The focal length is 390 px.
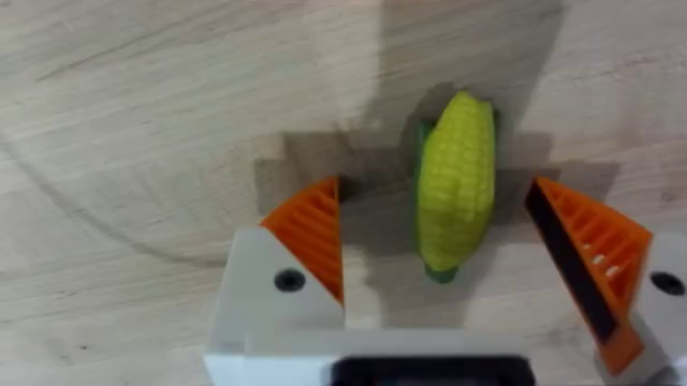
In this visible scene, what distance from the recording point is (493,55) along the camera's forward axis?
169 millimetres

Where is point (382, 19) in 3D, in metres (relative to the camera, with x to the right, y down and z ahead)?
(0.017, -0.073, 0.162)

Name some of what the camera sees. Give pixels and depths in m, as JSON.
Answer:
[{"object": "vegetable", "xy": [456, 182], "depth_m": 0.166}]

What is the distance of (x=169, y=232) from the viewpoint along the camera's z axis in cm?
20.7

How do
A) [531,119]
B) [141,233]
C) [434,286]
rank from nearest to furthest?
[531,119] → [141,233] → [434,286]

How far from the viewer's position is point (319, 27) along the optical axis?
0.534 feet

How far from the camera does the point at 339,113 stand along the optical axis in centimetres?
18.0

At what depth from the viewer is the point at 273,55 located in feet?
0.55

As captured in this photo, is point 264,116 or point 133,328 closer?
point 264,116

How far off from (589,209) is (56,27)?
0.24 meters

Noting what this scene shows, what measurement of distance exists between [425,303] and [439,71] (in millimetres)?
134

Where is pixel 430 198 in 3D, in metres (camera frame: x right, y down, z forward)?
(0.040, 0.001, 0.172)

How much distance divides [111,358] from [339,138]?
8.11 inches

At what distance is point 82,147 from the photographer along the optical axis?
0.607ft

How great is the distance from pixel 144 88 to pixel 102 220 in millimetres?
77

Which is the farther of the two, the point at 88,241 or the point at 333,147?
the point at 88,241

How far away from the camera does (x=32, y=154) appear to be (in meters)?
0.19

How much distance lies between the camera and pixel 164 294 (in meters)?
0.23
